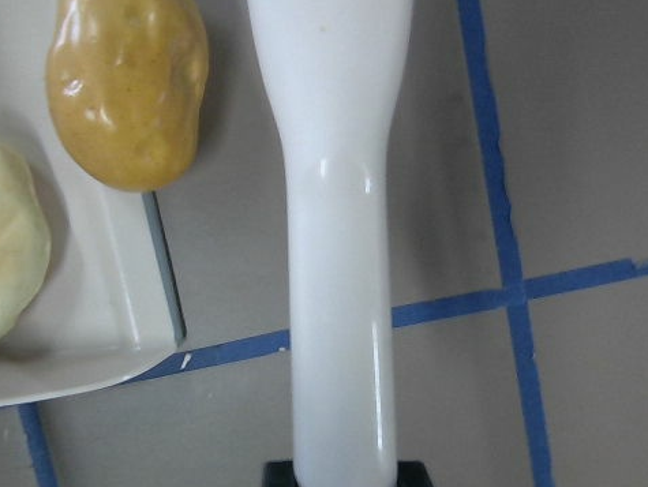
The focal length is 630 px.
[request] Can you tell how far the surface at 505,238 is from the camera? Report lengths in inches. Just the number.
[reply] 11.5
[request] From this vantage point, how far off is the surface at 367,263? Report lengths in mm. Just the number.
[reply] 139
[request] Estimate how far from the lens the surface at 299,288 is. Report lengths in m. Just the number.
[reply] 0.141
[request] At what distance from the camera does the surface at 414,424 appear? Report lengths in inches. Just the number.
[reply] 11.9
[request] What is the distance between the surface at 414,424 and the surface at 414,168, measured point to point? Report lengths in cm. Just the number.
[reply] 12.1
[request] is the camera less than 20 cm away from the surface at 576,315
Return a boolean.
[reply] false
